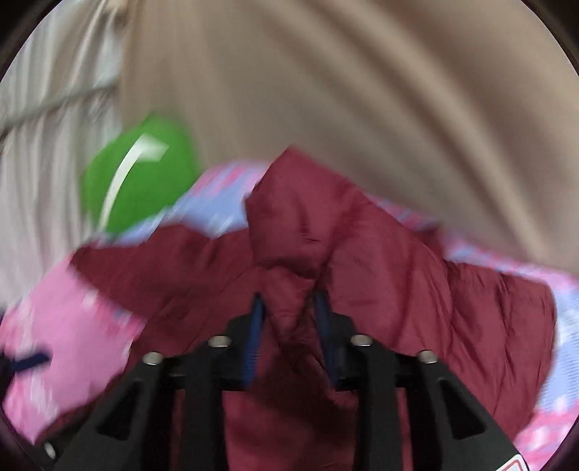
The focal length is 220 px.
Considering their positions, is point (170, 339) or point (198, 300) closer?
point (170, 339)

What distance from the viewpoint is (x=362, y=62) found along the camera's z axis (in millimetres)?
224

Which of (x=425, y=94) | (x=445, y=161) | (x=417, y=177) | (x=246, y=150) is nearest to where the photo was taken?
(x=425, y=94)

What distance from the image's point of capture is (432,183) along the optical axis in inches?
11.63

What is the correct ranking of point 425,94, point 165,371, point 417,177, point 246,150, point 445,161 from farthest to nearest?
point 246,150 → point 417,177 → point 445,161 → point 425,94 → point 165,371

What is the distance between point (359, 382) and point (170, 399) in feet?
0.227

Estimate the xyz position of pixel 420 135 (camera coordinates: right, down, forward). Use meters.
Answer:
(0.188, -0.152, 0.255)

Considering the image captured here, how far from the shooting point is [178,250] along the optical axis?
318mm

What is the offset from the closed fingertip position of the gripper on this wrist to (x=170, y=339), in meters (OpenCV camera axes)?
(-0.141, 0.079, 0.095)

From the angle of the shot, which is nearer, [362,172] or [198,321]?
[198,321]

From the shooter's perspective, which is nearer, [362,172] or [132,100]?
[362,172]

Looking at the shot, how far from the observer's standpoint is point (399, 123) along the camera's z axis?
0.263m

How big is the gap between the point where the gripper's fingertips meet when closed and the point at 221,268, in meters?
0.198

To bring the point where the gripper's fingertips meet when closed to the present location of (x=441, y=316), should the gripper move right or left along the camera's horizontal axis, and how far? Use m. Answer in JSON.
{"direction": "right", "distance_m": 0.148}

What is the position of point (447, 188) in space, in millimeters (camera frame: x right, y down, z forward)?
(251, -84, 283)

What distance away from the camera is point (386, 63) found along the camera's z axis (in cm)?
20.7

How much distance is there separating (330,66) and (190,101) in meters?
0.334

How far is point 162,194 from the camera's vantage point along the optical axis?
0.479 meters

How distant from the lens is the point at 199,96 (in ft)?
1.289

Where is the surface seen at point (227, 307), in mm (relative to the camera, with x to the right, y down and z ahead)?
(-73, 78, 258)

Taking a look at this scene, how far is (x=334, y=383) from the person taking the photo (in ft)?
0.222

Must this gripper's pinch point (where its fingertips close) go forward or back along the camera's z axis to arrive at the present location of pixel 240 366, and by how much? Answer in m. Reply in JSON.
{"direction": "back", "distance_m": 0.058}

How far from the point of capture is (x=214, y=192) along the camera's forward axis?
0.428 metres

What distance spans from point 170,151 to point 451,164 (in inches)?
22.53

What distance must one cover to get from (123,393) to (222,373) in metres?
0.037

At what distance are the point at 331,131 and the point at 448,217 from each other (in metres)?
0.249

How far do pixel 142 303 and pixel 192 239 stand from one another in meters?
0.130
